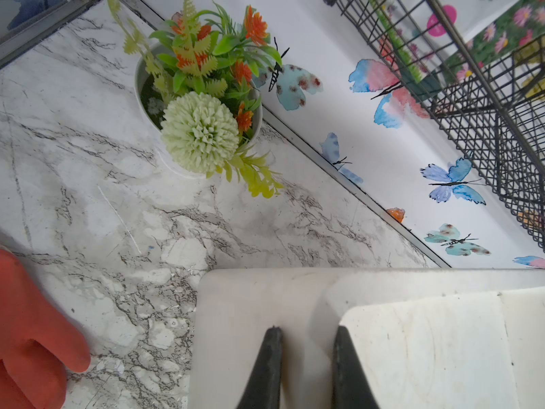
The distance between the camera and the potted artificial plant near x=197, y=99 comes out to 19 centimetres.
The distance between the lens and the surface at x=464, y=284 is 11 centimetres.
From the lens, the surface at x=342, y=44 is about 30 centimetres away.
